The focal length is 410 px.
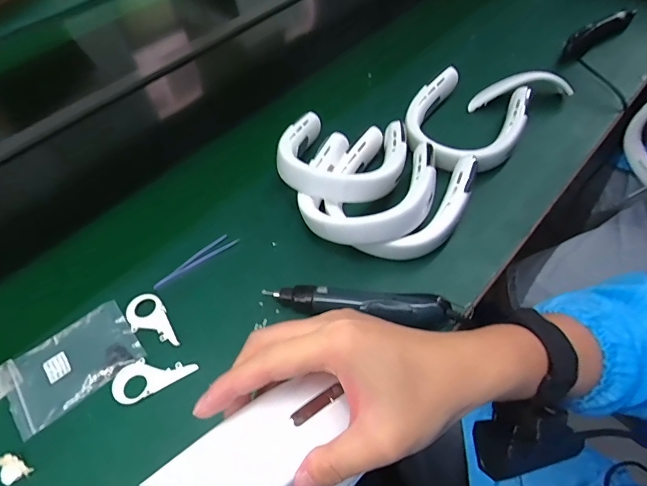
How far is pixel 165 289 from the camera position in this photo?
55.6cm

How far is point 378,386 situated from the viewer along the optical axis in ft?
0.70

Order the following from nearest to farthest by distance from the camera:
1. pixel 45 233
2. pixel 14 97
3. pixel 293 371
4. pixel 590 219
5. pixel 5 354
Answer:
pixel 293 371 → pixel 5 354 → pixel 45 233 → pixel 590 219 → pixel 14 97

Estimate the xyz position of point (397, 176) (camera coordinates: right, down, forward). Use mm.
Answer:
(106, -95, 588)

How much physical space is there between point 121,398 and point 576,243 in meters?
0.91

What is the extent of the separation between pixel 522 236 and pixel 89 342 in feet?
1.99

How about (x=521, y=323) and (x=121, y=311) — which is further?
(x=121, y=311)

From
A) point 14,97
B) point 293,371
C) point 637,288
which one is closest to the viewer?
point 293,371

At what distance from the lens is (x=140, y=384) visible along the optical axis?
47.9 centimetres

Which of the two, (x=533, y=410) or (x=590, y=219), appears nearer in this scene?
(x=533, y=410)

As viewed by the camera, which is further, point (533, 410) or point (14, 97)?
point (14, 97)

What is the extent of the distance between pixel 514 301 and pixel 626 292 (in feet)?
1.91

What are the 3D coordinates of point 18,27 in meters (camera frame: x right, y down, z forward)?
(-0.881, -0.623, 1.178)

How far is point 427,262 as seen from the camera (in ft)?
1.92

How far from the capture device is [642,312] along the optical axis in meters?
0.29

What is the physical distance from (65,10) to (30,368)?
3.886 feet

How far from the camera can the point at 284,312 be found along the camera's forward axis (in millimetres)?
529

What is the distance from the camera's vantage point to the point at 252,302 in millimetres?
547

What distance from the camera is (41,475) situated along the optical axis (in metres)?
0.43

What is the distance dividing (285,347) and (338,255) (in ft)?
1.19

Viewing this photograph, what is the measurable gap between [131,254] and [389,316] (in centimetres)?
38.0

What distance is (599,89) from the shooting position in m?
0.80

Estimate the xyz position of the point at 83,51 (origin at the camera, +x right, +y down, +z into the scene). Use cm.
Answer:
(-79.4, -63.6, 135.2)
